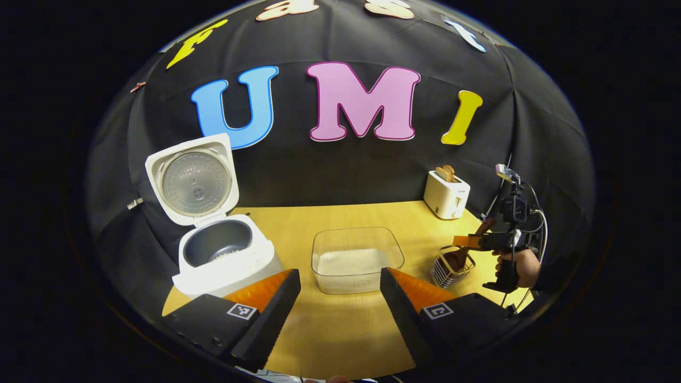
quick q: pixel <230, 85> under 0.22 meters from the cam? no
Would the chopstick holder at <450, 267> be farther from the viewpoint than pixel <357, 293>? no
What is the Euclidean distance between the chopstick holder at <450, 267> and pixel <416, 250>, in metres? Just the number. 0.188
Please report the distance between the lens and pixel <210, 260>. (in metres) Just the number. 0.352
